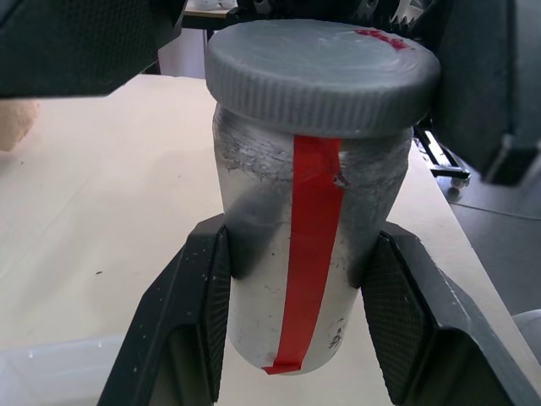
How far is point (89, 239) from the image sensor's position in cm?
30.2

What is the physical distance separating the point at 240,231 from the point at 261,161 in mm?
21

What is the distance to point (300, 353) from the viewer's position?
0.308 ft

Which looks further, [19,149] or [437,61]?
[19,149]

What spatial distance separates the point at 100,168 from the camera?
391mm

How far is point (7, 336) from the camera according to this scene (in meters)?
0.226

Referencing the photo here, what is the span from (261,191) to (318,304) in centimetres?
3.5

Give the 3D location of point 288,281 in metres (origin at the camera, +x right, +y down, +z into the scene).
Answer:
(0.004, 0.019, 0.079)

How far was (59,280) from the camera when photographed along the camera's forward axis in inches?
10.45

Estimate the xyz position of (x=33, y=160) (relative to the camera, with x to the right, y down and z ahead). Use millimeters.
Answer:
(-290, -51, 399)

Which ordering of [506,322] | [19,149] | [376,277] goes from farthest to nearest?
1. [19,149]
2. [506,322]
3. [376,277]

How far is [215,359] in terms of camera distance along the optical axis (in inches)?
2.65

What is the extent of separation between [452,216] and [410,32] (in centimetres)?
32.3

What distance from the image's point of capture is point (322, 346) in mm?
95

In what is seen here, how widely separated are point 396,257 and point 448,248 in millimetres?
280

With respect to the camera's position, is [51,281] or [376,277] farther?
[51,281]

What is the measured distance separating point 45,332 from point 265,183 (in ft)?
0.808

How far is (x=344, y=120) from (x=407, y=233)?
3.9cm

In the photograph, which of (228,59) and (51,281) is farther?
(51,281)

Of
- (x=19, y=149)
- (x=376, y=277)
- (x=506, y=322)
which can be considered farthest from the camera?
(x=19, y=149)

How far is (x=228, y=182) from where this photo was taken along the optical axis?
7.3 centimetres

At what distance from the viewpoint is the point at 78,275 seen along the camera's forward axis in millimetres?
271

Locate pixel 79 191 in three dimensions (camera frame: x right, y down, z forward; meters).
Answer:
(-0.209, -0.012, 0.357)
